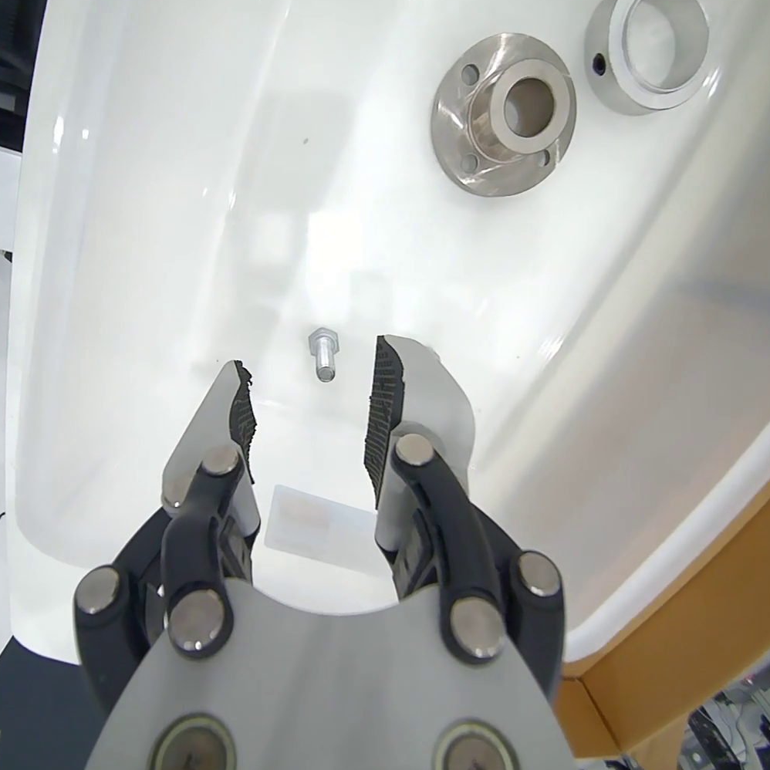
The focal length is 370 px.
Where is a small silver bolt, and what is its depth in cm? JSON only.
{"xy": [322, 356], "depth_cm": 16.9}
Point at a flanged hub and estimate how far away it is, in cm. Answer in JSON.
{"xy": [504, 125], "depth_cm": 12.4}
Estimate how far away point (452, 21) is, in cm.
12.8
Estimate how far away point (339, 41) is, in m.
0.130
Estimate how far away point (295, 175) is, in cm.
14.9
